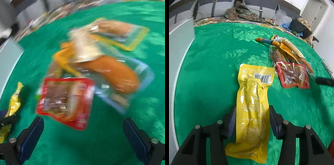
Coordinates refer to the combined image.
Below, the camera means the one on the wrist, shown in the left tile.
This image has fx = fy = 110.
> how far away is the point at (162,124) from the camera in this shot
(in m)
It's roughly 0.097 meters from the lens.
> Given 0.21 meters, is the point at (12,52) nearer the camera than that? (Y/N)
N
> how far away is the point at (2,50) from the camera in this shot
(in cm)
Around 31.8 centimeters.
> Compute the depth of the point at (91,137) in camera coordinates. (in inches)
It's roughly 5.0 inches from the lens.
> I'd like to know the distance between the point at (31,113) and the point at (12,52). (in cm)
Approximately 31.6 centimeters.
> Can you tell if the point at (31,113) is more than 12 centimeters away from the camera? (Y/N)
Y
